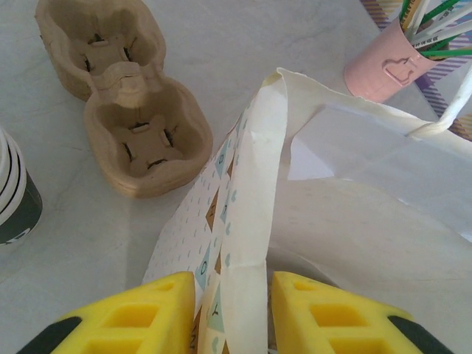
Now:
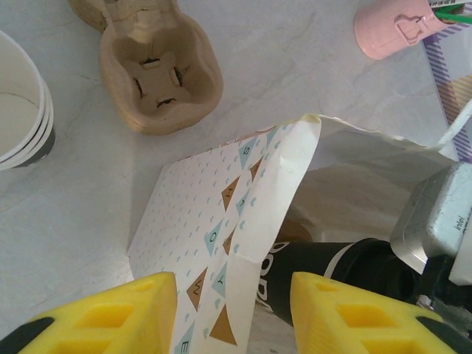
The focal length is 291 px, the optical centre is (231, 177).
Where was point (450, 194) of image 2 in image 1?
moved
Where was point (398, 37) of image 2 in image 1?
[390, 80]
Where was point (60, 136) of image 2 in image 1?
[49, 209]
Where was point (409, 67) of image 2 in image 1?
[410, 109]
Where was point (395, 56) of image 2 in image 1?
[392, 101]
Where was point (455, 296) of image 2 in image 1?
out of view
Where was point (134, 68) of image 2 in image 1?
[123, 134]
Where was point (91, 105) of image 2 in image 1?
[83, 175]
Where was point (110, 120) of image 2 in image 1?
[102, 188]
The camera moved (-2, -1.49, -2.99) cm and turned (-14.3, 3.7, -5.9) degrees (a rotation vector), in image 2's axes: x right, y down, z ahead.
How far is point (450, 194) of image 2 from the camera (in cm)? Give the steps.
In image 1: it moved, so can't triangulate
Depth ≈ 9.9 cm
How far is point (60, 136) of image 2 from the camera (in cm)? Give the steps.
In image 1: (49, 209)
Lens distortion: small
Without the rotation = (49, 209) rotated by (14.3, -3.7, 5.9) degrees = (21, 115)
Shift in x = 21 - 60 = -39 px
Pixels from centre = 21 - 231 = -210 px
Depth = (focal length · move right - pixels from centre · move ahead) / shift = (291 · (-2) - (-210) · (-2.99)) / (-39) = (-582 - 627.9) / (-39) = -1209.9 / (-39) = 31.0 cm
